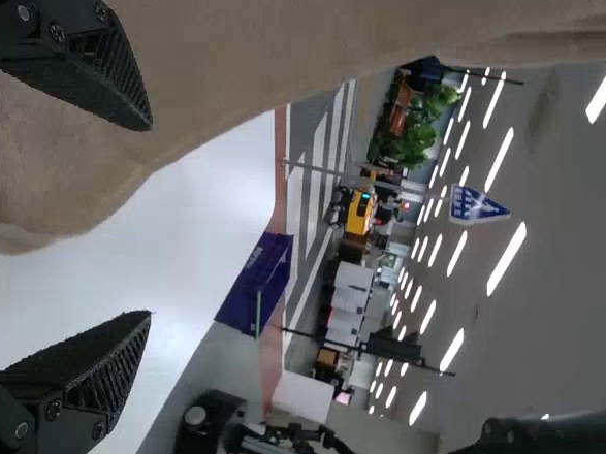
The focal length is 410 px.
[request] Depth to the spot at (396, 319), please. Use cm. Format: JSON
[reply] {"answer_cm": 1064.9}
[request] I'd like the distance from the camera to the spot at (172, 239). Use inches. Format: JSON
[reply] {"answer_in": 19.3}
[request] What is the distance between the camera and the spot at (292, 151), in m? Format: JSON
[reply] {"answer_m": 4.047}
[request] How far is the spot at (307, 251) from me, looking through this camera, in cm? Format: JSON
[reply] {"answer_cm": 624.4}
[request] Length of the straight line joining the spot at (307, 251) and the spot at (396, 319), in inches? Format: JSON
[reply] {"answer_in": 213.4}
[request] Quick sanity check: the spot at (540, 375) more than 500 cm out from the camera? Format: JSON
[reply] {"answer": false}
